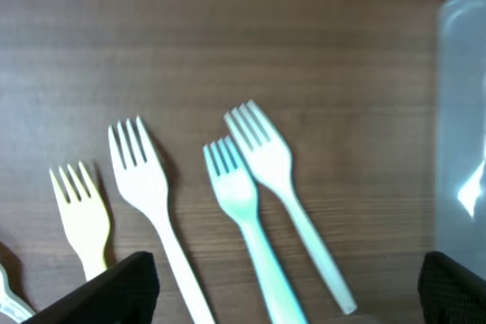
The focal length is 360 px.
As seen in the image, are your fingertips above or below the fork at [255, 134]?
Below.

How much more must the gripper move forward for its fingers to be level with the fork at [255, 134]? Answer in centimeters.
Approximately 15 centimeters.

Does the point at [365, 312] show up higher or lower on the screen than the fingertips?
Lower.

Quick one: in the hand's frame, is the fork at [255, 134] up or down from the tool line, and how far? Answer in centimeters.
3 centimeters down.

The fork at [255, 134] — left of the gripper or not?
Yes.

